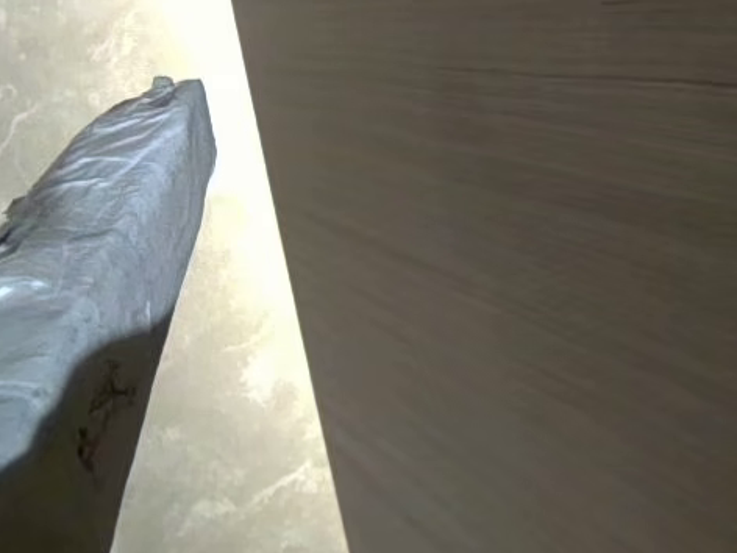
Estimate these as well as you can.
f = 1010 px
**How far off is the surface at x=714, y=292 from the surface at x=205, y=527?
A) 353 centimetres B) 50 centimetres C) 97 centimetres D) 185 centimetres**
B

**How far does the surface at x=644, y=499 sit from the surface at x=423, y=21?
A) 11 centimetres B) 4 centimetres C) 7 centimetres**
A

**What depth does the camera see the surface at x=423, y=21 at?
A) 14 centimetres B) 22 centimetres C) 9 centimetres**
B

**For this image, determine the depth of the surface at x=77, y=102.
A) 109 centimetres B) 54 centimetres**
B

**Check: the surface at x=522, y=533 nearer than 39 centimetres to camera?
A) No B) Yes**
B

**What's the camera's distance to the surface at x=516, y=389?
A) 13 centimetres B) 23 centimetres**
B

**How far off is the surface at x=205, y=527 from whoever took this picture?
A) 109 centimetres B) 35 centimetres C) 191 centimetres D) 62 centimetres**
D

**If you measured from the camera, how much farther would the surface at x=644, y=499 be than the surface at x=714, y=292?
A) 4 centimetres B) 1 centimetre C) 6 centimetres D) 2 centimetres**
A

